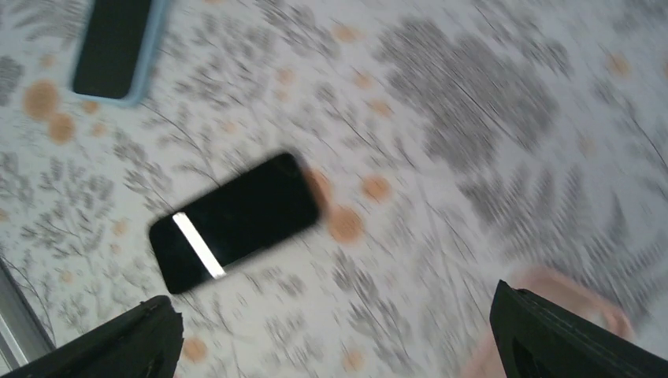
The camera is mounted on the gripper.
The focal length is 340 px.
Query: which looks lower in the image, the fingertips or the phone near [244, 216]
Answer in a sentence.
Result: The fingertips are lower in the image.
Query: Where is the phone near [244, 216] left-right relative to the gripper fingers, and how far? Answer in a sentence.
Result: The lateral move that lines the hand up with the phone near [244, 216] is 3.3 in to the left.
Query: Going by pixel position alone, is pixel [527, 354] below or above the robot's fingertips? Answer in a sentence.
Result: In the image, pixel [527, 354] is below the robot's fingertips.
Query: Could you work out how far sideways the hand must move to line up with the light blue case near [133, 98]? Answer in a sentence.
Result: Centering the tool tip on the light blue case calls for a sideways translation of 7.6 in to the left.
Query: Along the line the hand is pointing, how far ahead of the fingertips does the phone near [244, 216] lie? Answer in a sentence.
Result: The fingertips would draw level with the phone near [244, 216] after a forward move of 6.9 in.
